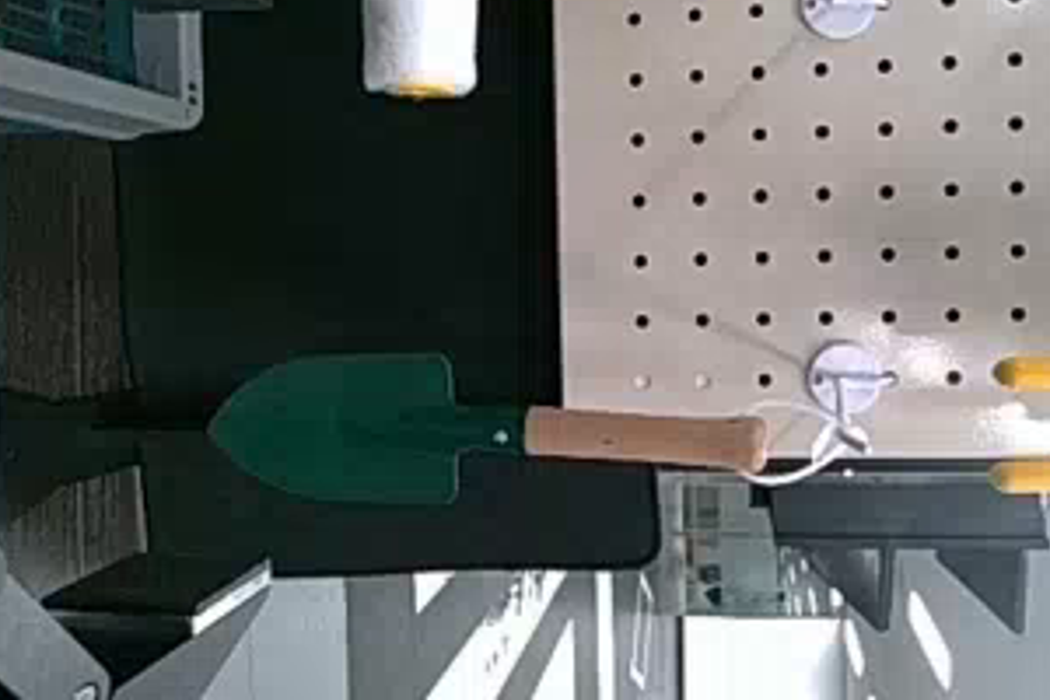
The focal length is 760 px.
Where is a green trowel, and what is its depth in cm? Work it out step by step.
Pixel: (474, 432)
Opposite edges: (211, 428), (764, 428)
Span in pixels = 764 − 211 = 553 px
True span ≈ 21.1 cm
Distance from the camera = focal length × true span / span in pixels = 760 × 21.1 / 553 = 29.0 cm
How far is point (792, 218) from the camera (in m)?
0.354
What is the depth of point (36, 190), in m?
0.376
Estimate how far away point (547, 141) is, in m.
0.391
